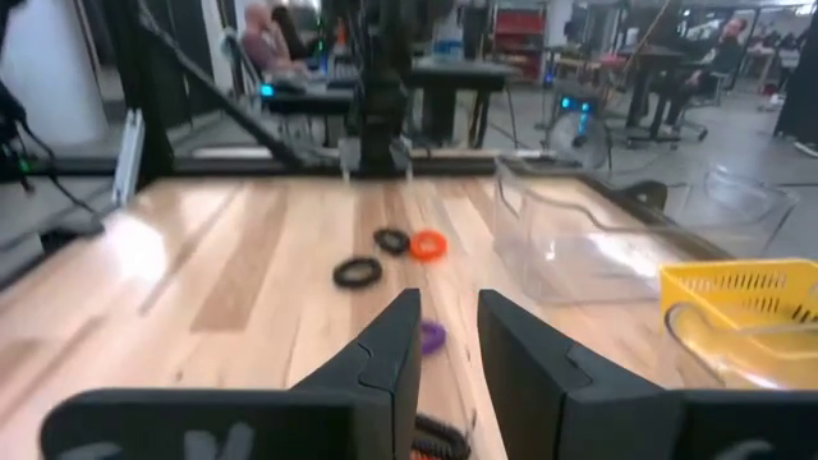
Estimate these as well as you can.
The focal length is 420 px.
1. 40 cm forward along the gripper axis — would that still leave it short of the black keychain near [359, 272]?
[a] Yes
[b] No
[b] No
2. Which is nearer to the fingertips of the gripper, the orange keychain near [427, 244] or the yellow basket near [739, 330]?
[a] the yellow basket
[b] the orange keychain
[a] the yellow basket
3. Relative to my fingertips, how far to the side is the black keychain near [359, 272]?
[a] left: 6.6 cm
[b] right: 6.6 cm
[a] left: 6.6 cm
